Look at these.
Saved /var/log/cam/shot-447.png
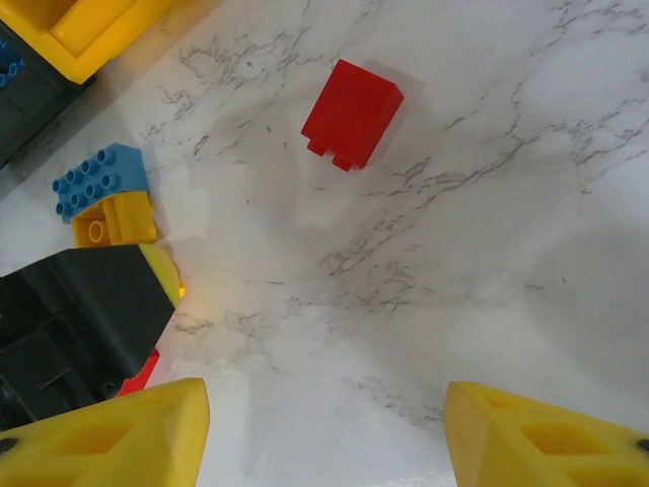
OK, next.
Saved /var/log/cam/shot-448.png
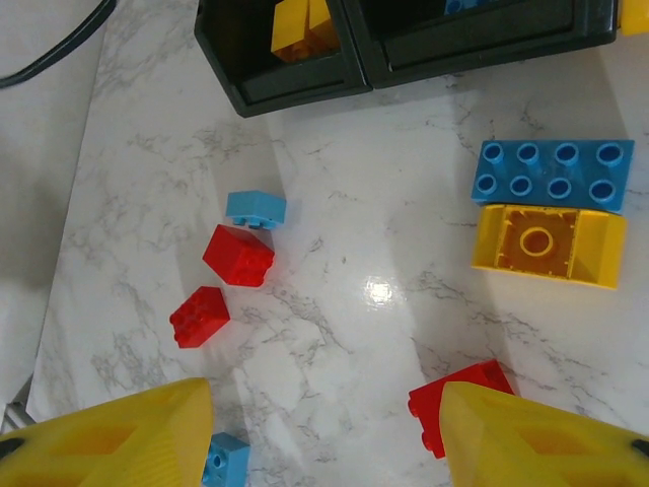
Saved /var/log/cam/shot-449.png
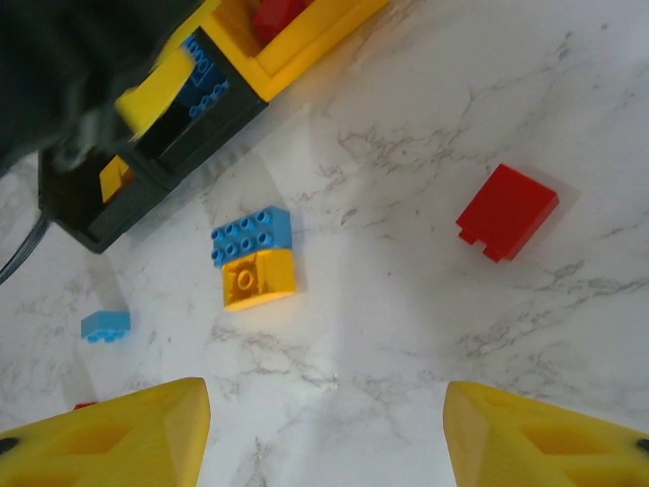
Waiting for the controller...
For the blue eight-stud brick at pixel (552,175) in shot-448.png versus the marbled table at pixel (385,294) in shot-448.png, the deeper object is the marbled table.
